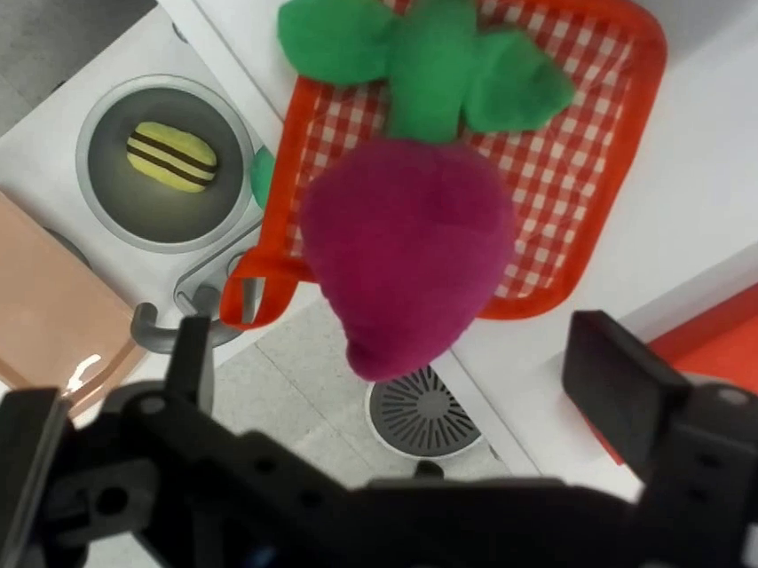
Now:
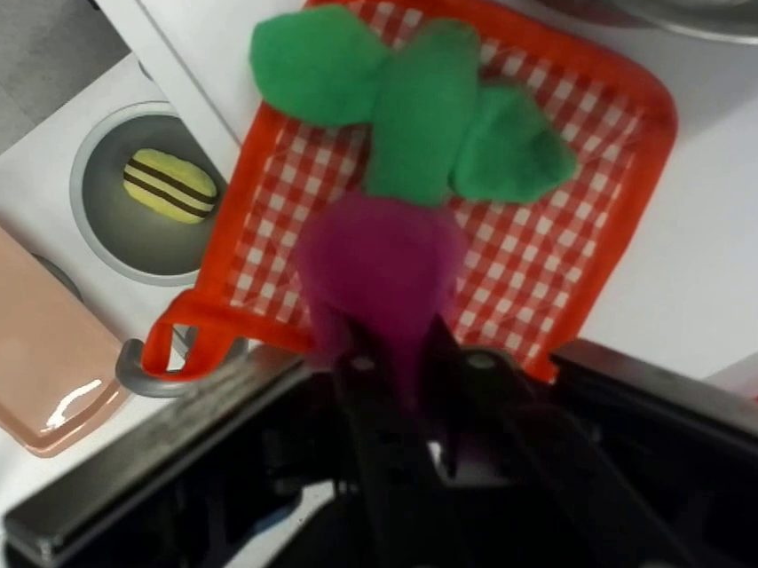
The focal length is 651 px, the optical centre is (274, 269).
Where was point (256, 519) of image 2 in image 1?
on the gripper
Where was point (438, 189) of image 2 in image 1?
[450, 127]
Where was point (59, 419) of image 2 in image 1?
[77, 383]
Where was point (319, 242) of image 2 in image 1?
[343, 172]
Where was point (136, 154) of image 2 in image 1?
[138, 127]
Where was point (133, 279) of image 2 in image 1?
[141, 248]
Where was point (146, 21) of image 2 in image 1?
out of view
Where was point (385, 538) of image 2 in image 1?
on the gripper
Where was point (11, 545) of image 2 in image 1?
on the gripper
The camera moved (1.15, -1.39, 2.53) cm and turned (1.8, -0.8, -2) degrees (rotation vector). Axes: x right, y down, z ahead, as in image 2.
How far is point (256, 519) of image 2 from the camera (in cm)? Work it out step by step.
In image 1: it moves with the camera, so can't triangulate
Depth by eye ≈ 11.6 cm
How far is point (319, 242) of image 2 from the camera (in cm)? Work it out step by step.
In image 1: (343, 172)
Lens distortion: small
Without the rotation = (343, 172) rotated by (-1.8, 0.8, 2) degrees = (355, 195)
Shift in y = 195 − 242 = -47 px
Pixels from centre = 195 − 269 = -74 px
Depth = (focal length × move down − pixels from centre × move ahead) ÷ shift = (651 × (-1.39) − (-74) × 2.53) ÷ (-47) = (-904.89 − (-187.22)) ÷ (-47) = -717.67 ÷ (-47) = 15.3 cm
